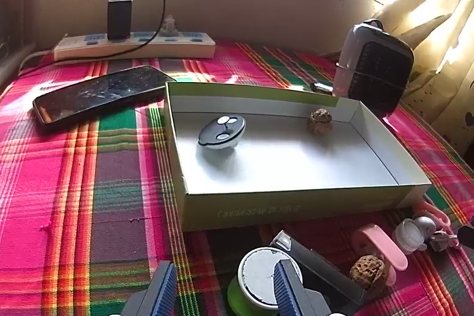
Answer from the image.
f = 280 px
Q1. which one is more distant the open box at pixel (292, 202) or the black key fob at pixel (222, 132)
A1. black key fob

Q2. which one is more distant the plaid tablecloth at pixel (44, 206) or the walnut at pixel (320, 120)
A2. walnut

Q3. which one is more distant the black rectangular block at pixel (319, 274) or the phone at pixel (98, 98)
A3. phone

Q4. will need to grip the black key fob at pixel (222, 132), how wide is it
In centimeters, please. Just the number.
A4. 4.1

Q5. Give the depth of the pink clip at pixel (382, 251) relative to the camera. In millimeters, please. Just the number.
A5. 170

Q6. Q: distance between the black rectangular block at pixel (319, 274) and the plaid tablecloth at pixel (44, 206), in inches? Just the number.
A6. 7.4

